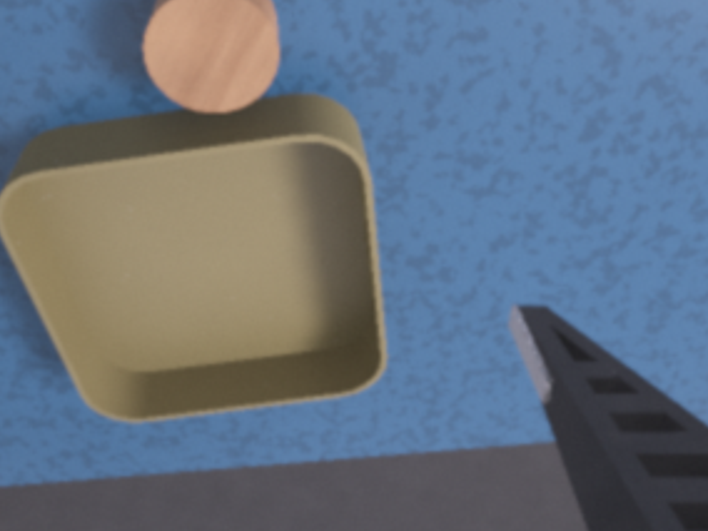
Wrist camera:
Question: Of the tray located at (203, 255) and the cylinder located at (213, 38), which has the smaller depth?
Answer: The cylinder

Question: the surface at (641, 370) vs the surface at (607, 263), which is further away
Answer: The surface at (641, 370)

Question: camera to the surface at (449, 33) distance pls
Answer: 221mm

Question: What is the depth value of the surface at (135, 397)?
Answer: 304mm

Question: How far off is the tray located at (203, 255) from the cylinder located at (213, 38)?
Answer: 104mm

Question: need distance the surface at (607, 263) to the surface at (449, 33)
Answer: 134mm

